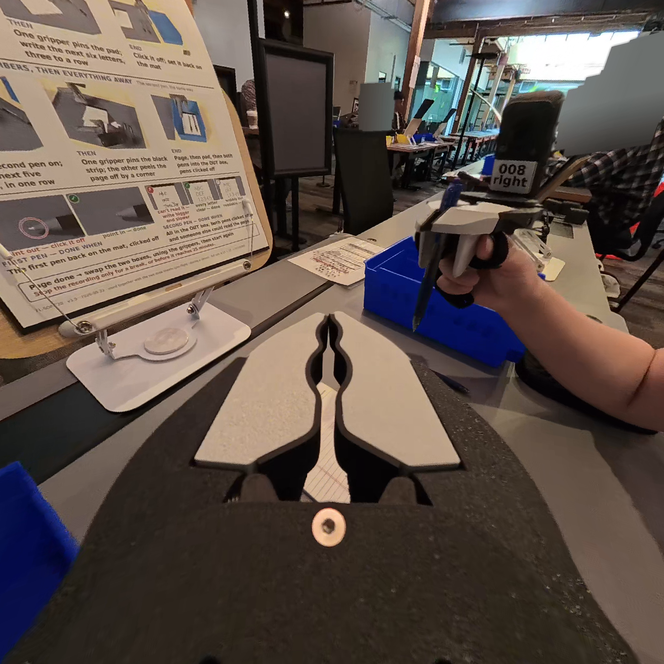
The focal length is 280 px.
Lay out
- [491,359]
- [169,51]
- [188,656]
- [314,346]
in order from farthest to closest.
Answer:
1. [491,359]
2. [169,51]
3. [314,346]
4. [188,656]

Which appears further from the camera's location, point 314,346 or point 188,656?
point 314,346

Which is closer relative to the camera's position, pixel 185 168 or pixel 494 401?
pixel 185 168

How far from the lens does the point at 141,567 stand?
0.04m

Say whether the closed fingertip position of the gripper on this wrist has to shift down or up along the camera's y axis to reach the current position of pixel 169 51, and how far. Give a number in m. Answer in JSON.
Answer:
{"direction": "up", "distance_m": 0.298}

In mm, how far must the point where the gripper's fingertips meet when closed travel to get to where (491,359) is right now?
413

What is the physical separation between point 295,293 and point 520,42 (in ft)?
24.61

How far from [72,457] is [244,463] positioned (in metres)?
0.37

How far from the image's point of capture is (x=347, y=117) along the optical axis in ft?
9.09

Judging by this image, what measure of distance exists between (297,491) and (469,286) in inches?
10.91

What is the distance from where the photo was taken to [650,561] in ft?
0.87

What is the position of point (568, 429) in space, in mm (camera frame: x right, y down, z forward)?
(320, 132, 378)

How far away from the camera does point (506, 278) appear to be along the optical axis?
285mm

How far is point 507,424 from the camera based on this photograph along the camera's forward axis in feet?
1.24

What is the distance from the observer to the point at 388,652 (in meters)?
0.04

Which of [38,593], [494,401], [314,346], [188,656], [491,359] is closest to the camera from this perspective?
[188,656]

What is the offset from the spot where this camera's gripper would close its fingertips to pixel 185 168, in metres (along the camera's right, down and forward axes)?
(-0.171, -0.183, 0.181)

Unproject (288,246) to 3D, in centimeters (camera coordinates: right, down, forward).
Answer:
(-40.9, -81.3, 264.7)

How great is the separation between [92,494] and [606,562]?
496 mm

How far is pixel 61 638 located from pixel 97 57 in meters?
0.41

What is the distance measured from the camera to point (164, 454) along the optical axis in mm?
64

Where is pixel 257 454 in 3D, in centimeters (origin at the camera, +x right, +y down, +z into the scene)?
(-1.7, 2.9, 6.5)

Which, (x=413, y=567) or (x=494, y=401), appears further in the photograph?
(x=494, y=401)

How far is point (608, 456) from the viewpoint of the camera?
0.35 m

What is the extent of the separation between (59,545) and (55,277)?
0.23 meters

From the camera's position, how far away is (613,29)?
14.240 ft

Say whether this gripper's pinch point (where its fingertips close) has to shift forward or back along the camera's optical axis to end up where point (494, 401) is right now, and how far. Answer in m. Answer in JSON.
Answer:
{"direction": "forward", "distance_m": 0.262}
